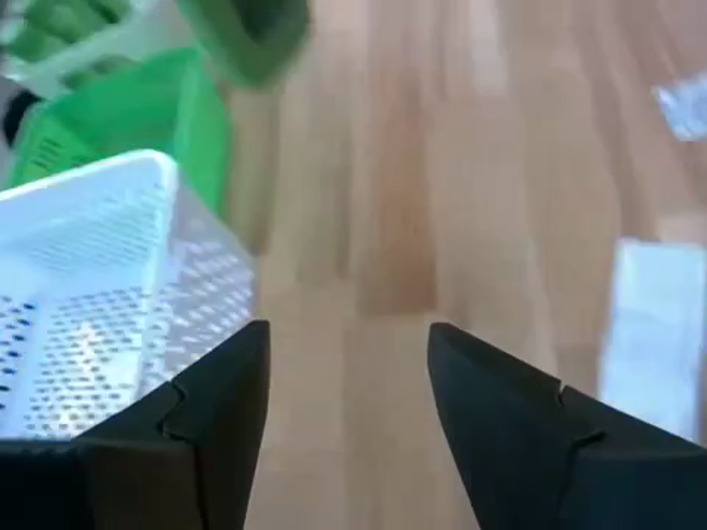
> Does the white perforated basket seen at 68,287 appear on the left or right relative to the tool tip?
Left.
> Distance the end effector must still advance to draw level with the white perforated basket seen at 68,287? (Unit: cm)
20.1 centimeters.
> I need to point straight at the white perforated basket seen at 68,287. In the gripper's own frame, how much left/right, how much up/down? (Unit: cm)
17.4 centimeters to the left, then 6.7 centimeters down.
